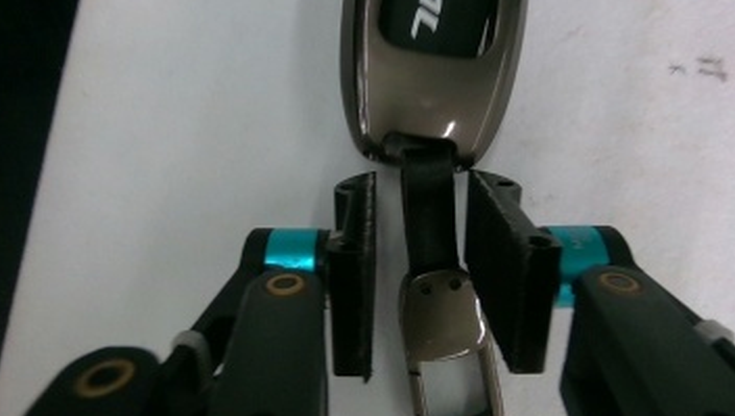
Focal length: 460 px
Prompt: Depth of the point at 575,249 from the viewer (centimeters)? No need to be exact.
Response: 8 cm

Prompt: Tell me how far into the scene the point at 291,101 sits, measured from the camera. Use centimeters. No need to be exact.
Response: 11 cm

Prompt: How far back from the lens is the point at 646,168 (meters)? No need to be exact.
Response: 0.12 m

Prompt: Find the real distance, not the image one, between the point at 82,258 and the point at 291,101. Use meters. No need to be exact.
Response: 0.06 m

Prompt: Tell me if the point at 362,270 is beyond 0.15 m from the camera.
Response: No

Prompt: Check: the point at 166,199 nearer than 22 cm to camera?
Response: Yes

